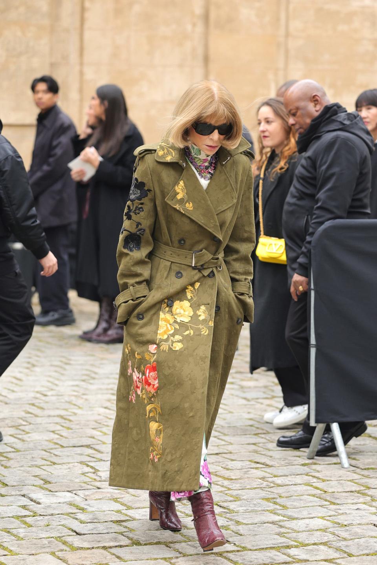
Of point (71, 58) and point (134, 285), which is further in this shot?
point (71, 58)

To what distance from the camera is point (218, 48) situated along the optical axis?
2309 cm

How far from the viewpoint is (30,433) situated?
989 cm

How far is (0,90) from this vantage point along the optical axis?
23202mm

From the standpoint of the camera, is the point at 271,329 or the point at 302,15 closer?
the point at 271,329

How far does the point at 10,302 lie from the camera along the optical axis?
30.3ft

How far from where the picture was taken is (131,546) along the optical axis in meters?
6.74

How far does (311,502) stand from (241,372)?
18.2 ft

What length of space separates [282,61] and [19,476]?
1578 cm

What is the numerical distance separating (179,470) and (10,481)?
1.94 m

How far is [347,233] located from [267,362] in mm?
1746

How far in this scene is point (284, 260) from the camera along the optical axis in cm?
1018

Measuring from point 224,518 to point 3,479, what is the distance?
143 cm

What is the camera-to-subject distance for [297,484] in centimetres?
828

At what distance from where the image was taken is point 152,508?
23.7ft

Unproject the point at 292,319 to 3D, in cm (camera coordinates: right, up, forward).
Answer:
(61, -22, 952)

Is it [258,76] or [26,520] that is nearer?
[26,520]

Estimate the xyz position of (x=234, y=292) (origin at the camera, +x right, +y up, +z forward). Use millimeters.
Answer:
(198, -42, 6992)

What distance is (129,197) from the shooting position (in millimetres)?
6777

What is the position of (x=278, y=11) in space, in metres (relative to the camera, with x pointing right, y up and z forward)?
(1.28, 3.87, 23.18)

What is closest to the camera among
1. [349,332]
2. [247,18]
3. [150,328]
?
[150,328]

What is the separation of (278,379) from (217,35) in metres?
13.3

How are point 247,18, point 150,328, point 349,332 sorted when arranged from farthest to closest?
point 247,18
point 349,332
point 150,328
